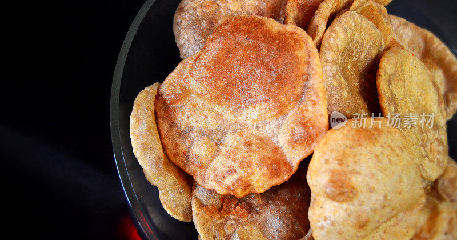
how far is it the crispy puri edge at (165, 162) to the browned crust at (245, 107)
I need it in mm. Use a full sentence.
Taking depth into account, the crispy puri edge at (165, 162) and the browned crust at (245, 107) are 68 mm apart.
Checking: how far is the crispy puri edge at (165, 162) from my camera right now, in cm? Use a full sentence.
The crispy puri edge at (165, 162) appears at a camera distance of 32.3 cm.
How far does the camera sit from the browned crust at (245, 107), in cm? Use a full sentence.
Relative to the camera, the browned crust at (245, 107) sits at a depth of 31.2 cm.
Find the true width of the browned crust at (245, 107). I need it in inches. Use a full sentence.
The real-world width of the browned crust at (245, 107) is close to 4.8 in.
